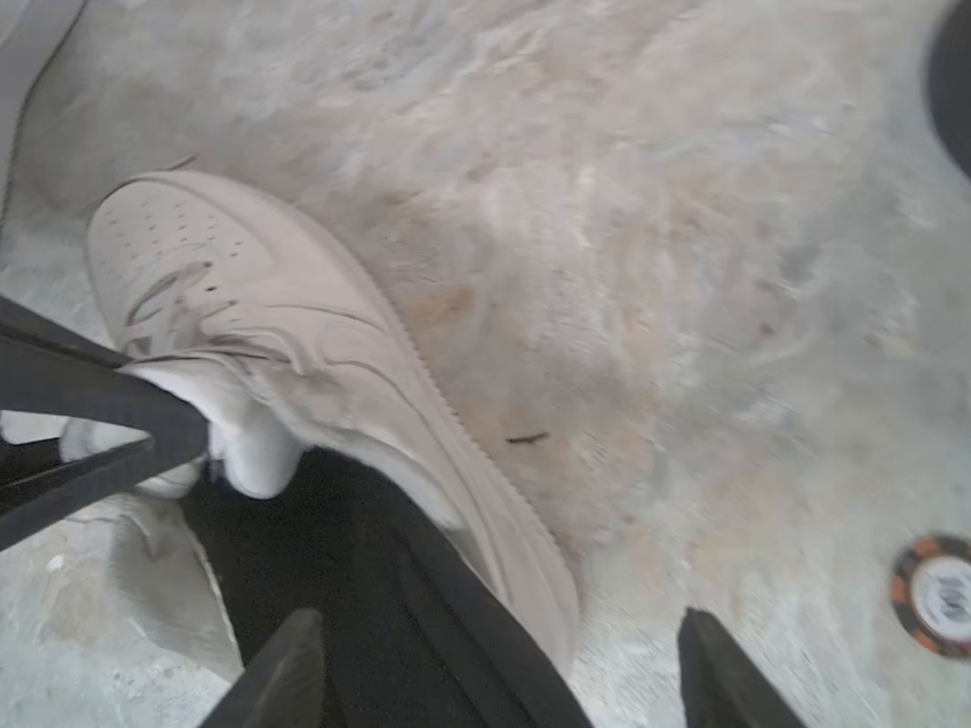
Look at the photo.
Query: How far away is the poker chip from the hand's fingertips?
Result: Approx. 0.218 metres
